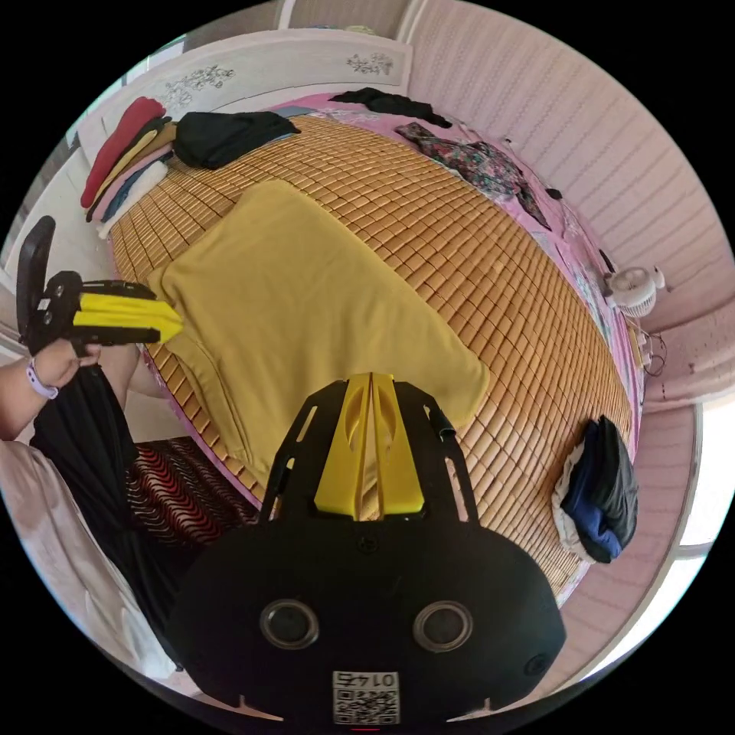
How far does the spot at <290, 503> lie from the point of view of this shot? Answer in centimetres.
roughly 5.7cm
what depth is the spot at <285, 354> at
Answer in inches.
roughly 10.3in
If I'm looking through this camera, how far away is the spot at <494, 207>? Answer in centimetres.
roughly 43.4cm
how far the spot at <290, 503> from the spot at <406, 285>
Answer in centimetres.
roughly 31.5cm
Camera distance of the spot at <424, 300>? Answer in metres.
roughly 0.321m
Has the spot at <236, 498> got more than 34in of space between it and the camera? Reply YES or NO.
NO
